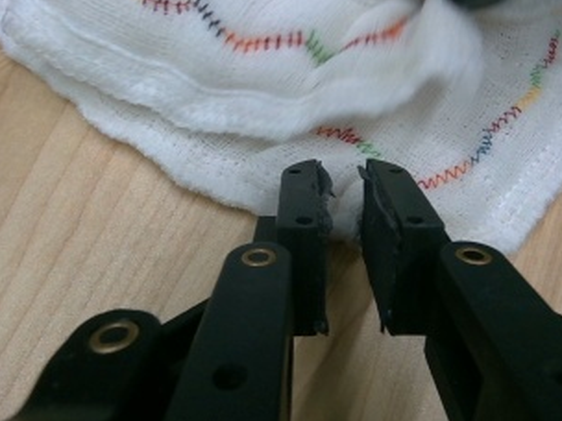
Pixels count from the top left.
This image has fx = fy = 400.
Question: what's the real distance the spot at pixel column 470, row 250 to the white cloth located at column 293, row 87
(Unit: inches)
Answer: about 2.5 inches

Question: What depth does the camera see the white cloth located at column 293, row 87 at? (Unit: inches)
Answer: about 4.2 inches

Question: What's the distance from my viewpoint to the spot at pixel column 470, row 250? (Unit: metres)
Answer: about 0.064 metres

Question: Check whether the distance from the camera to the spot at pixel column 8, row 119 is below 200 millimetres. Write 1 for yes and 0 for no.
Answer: 1

